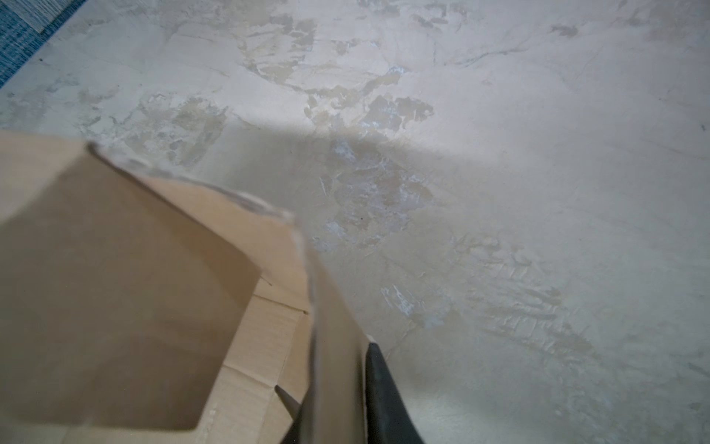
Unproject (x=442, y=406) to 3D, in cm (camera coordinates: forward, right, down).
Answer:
(15.2, 5.6, 10.7)

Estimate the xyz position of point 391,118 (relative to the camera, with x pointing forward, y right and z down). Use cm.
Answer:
(23.7, 3.8, -8.9)

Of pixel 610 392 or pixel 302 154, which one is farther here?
pixel 302 154

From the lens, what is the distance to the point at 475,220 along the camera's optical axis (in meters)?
0.19

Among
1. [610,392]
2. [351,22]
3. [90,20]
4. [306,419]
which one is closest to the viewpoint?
[306,419]

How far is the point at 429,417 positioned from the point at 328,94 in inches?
10.56

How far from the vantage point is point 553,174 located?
0.19 m

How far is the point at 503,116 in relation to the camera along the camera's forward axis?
21.8 cm

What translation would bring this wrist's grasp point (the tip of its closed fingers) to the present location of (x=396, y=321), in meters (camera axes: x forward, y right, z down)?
(0.079, 0.033, 0.016)

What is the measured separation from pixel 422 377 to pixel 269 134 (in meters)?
0.24

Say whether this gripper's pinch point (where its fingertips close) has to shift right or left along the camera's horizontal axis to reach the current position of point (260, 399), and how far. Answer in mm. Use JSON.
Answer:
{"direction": "left", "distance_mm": 60}

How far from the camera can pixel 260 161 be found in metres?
0.24

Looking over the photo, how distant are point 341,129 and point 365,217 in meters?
0.09

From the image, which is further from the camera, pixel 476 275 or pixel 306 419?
pixel 476 275

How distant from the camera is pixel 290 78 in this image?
0.917 feet

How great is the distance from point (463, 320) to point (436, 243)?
5.2cm

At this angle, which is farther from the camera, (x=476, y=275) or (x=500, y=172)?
(x=500, y=172)

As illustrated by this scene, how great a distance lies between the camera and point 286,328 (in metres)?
0.18

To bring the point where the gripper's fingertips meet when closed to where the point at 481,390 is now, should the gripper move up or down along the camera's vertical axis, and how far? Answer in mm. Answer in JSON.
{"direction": "down", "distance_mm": 47}

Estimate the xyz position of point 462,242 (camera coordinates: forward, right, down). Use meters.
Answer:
(0.185, 0.082, 0.016)

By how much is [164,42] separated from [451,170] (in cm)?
42.1

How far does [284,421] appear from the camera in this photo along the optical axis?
0.528 ft

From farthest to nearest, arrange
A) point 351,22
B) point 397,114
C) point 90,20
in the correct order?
point 90,20 > point 351,22 > point 397,114

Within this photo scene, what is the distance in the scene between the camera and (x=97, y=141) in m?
0.30

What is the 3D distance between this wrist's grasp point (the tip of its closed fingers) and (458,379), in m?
0.10

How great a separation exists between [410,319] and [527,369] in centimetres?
7.2

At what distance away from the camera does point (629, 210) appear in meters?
0.17
